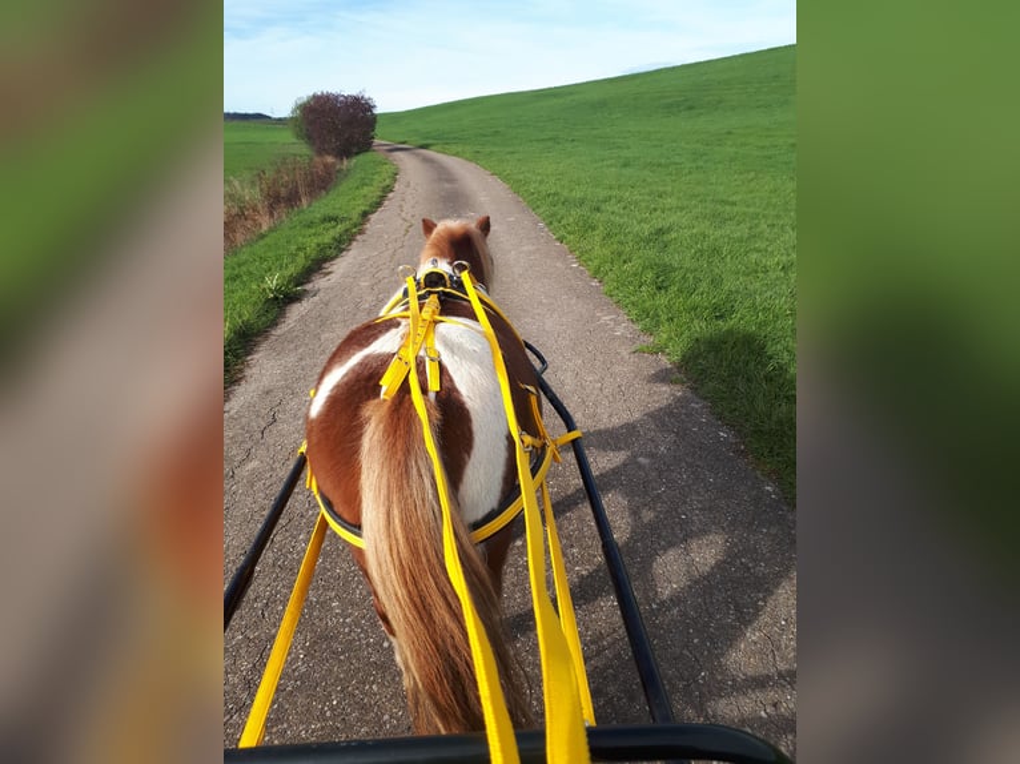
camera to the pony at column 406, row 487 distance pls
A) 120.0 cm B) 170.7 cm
A) 120.0 cm
